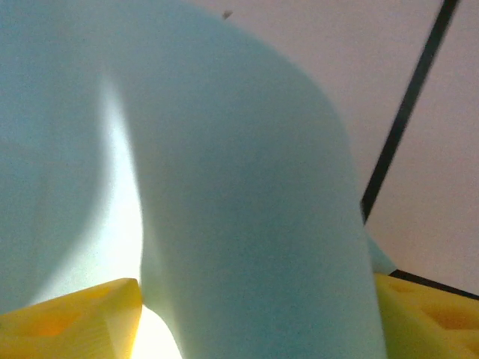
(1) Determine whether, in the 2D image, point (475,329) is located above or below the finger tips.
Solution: Below.
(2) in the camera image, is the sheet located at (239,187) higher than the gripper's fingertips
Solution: Yes.
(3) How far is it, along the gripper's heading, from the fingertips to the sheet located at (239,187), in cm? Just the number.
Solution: 1.1
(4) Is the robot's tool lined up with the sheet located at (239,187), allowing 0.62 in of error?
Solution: No.
